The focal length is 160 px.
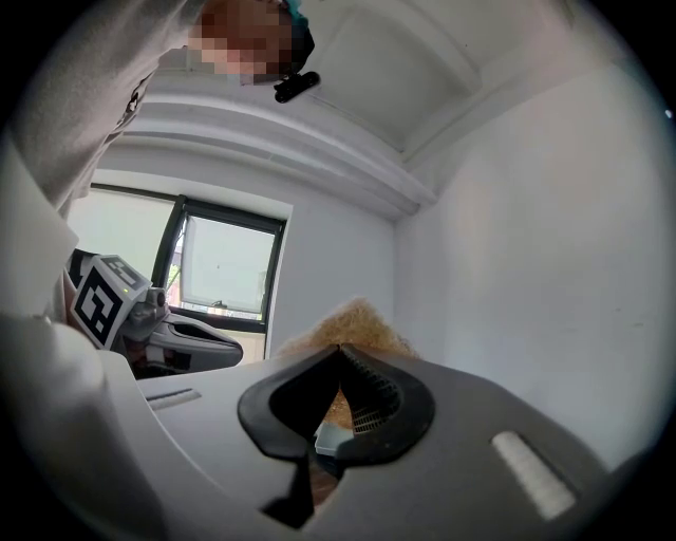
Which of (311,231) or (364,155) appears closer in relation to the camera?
(364,155)

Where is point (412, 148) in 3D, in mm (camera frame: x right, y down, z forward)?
(831, -1327, 1467)

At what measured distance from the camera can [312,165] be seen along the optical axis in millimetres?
972

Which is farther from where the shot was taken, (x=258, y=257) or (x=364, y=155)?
(x=258, y=257)

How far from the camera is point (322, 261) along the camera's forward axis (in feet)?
3.855

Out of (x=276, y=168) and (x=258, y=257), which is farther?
(x=258, y=257)

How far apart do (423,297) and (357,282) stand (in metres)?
0.528

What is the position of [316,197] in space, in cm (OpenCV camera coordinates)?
(-17.7, -55.2, 120.7)

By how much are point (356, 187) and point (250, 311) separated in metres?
1.371

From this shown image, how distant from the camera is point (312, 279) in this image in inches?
44.23

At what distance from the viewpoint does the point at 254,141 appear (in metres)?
0.774

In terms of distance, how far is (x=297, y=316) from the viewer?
104.1cm

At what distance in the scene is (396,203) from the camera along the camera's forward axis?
1253mm

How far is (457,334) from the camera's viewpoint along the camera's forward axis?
0.824 m

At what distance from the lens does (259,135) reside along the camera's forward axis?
29.63 inches

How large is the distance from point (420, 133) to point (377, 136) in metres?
0.498

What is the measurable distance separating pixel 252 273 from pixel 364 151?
50.86 inches

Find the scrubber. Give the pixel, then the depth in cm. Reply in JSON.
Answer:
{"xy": [354, 325], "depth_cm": 11.8}
